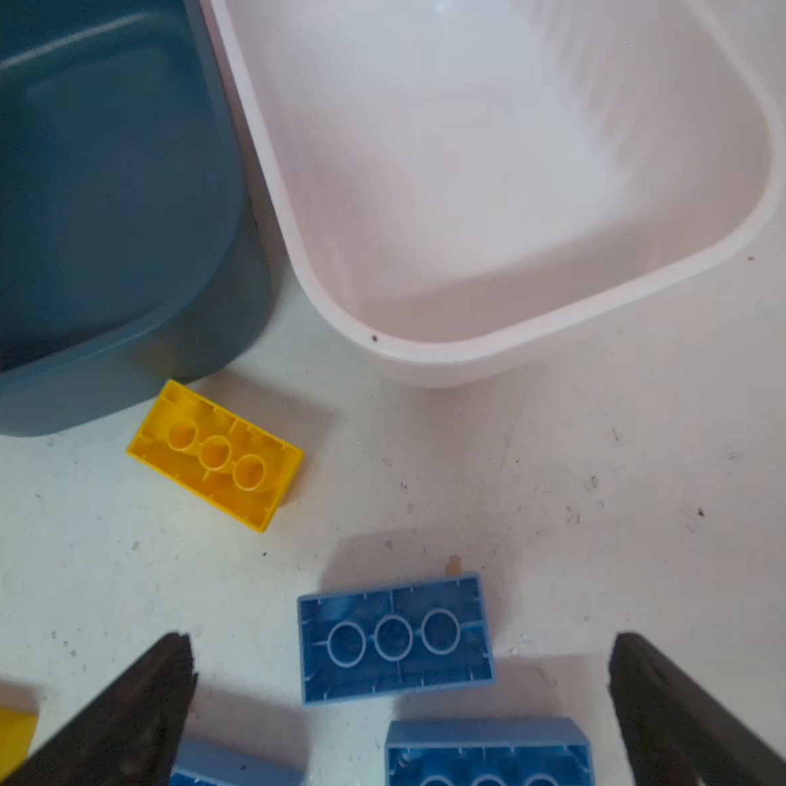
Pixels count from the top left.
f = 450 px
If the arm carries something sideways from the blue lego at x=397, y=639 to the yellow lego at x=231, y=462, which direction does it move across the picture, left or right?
left

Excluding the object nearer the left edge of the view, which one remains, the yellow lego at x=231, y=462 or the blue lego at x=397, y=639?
the blue lego

